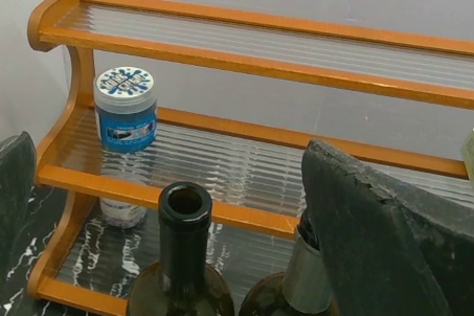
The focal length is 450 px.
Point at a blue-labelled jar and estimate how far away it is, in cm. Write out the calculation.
Position in the image: (126, 84)
Edge pixels: (125, 67), (125, 151)
Apparent size = 151 - 67 = 84 px
Physical size ~ 8.7 cm
Distance from the camera = focal length * physical size / apparent size = 450 * 8.7 / 84 = 46.6 cm
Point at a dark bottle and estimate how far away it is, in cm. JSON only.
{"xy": [181, 309], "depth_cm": 27.4}
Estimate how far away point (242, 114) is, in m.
0.693
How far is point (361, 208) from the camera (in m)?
0.104
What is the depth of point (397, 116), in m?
0.625
